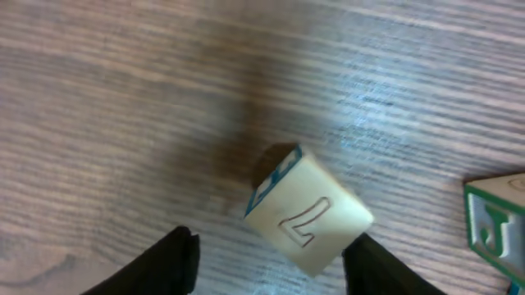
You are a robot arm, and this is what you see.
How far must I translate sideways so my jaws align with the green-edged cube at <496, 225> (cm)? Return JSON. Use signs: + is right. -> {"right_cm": 8.1}
